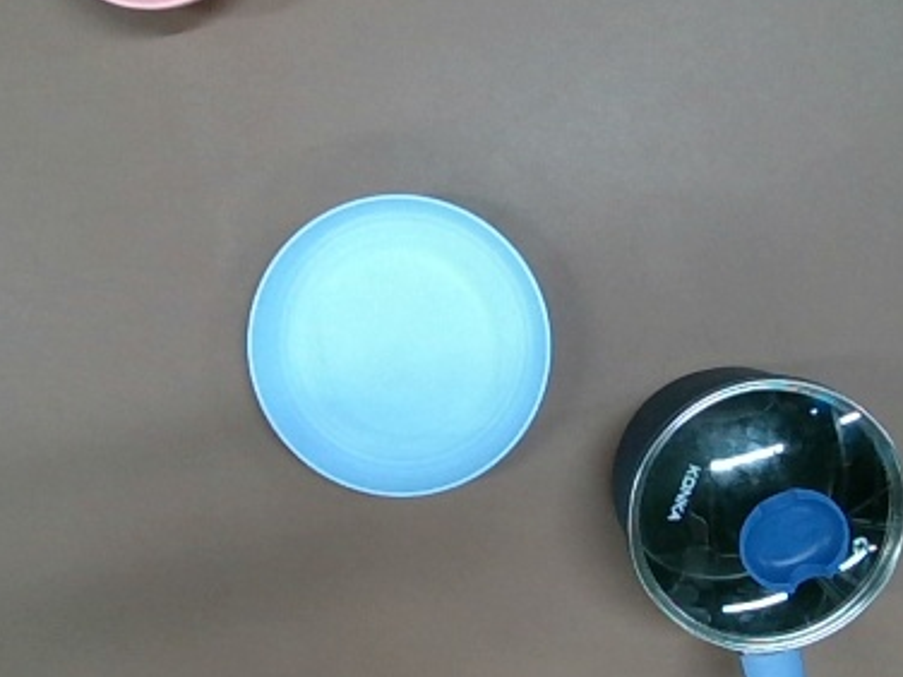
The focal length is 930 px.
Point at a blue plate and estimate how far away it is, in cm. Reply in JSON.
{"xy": [399, 342], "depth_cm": 62.9}
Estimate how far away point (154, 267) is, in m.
0.62
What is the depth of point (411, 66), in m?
0.60
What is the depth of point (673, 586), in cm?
58.7
